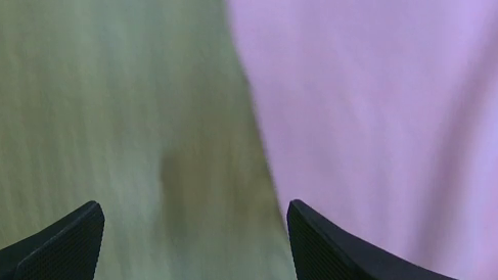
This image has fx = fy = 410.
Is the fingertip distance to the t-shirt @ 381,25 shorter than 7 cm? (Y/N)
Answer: N
